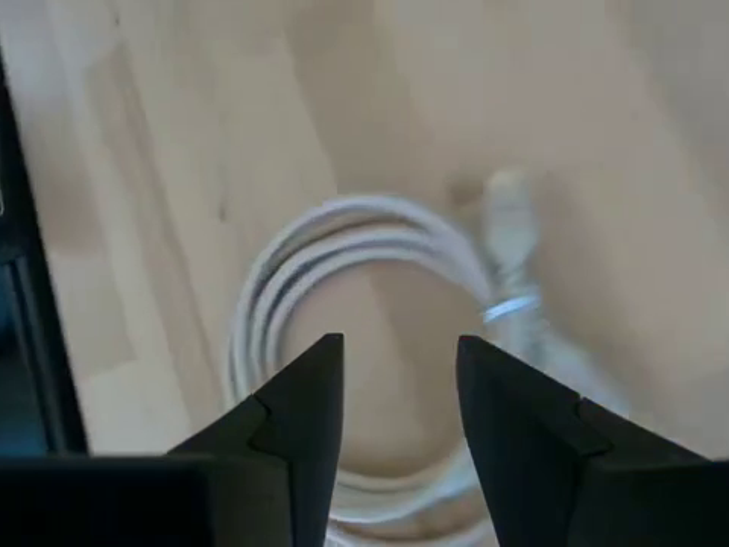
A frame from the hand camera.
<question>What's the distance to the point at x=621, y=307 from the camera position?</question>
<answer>8 inches</answer>
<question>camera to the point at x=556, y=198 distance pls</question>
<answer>8 inches</answer>
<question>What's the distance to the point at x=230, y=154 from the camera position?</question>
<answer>10 inches</answer>
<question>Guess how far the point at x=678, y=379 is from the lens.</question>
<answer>8 inches</answer>
